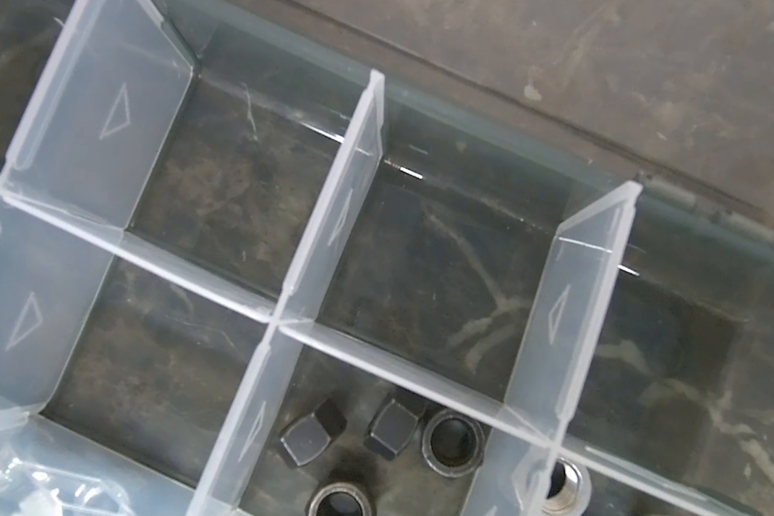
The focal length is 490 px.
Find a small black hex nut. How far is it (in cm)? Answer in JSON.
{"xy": [317, 428], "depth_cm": 15.0}
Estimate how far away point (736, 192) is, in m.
0.178
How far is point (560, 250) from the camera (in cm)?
15.8
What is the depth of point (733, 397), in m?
0.169
